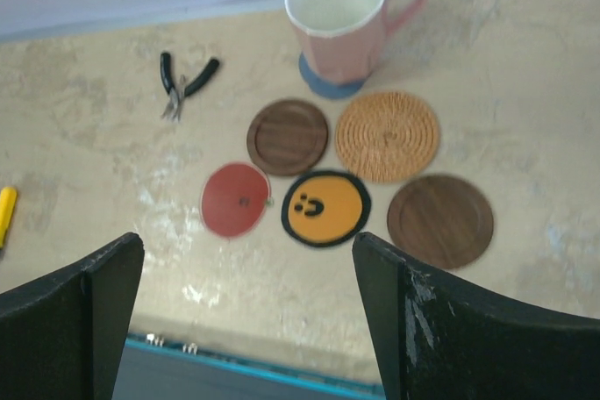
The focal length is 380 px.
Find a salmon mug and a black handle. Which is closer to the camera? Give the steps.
Salmon mug: pixel (336, 46), depth ≈ 32.0 cm
Black handle: pixel (210, 70), depth ≈ 46.0 cm
Depths: 32.0 < 46.0
Closer to the camera: salmon mug
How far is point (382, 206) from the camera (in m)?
0.375
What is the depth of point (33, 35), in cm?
59.1
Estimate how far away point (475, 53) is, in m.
0.376
